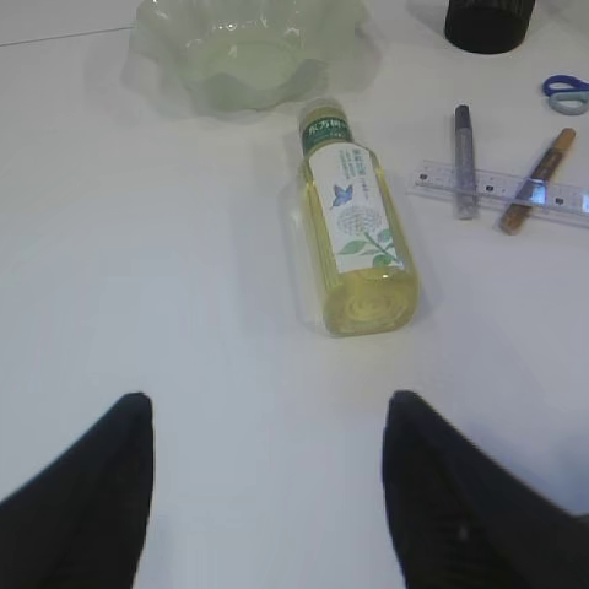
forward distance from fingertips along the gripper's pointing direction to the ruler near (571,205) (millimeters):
346
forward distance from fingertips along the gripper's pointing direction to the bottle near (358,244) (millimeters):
264
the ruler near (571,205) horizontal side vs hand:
right
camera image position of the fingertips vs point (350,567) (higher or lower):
higher
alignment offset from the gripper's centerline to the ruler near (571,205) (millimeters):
232 right; 43 down
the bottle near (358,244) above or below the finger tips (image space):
above
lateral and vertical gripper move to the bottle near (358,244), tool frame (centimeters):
6.1 right; 4.7 down
